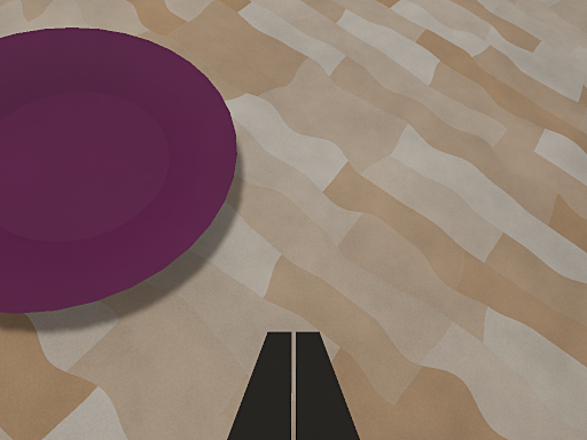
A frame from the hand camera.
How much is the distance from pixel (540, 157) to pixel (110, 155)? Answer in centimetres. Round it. 27cm
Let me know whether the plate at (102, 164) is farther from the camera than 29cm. No
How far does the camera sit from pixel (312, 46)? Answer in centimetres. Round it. 27cm
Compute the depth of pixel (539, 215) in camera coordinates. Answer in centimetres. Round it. 23cm
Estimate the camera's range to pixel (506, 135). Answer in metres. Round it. 0.26m
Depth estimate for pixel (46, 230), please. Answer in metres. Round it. 0.18m
